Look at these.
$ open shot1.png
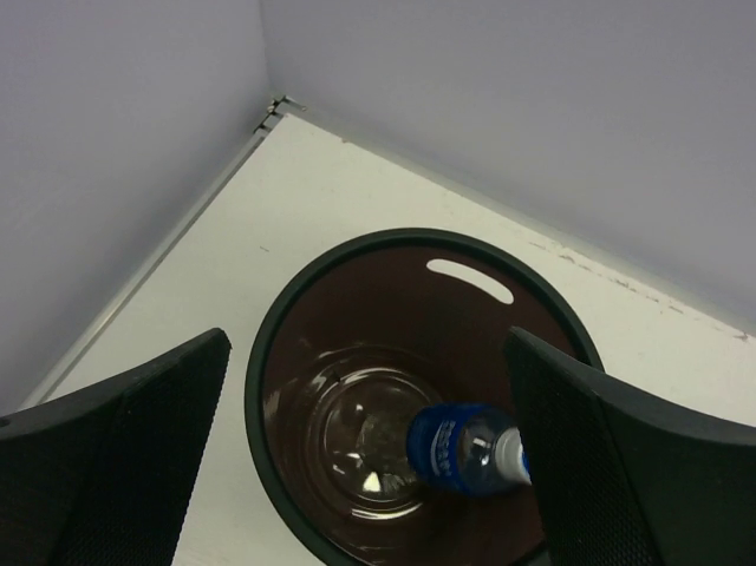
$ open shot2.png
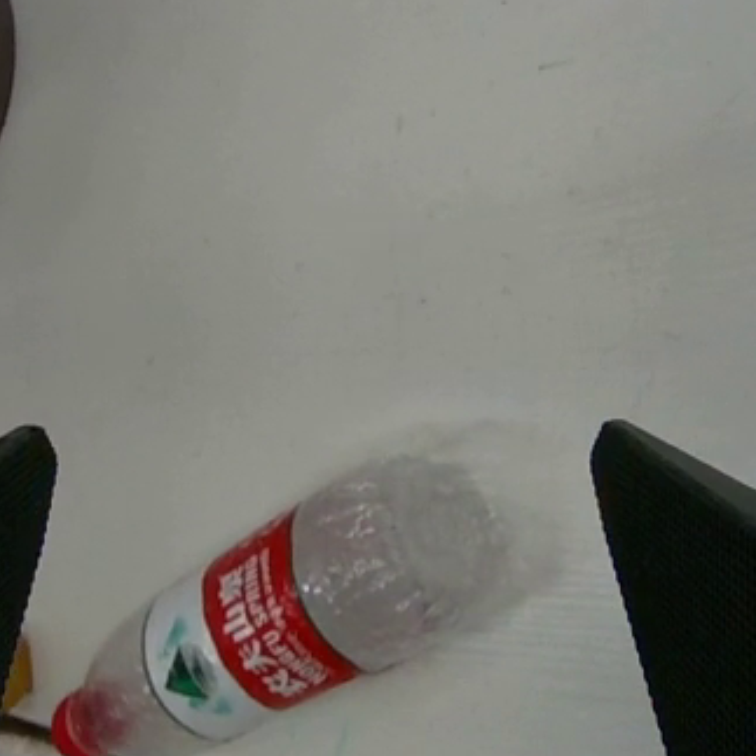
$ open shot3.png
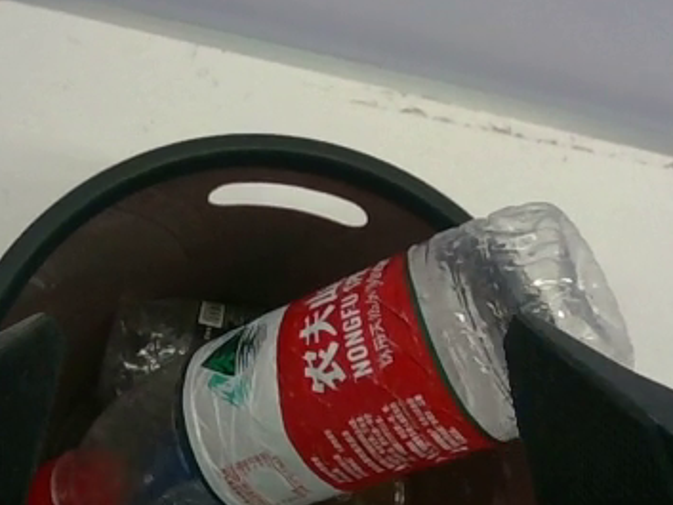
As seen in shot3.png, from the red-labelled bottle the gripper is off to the left.
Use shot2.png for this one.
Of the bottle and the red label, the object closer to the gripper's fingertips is the bottle.
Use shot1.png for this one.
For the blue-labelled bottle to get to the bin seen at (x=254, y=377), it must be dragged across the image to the left.
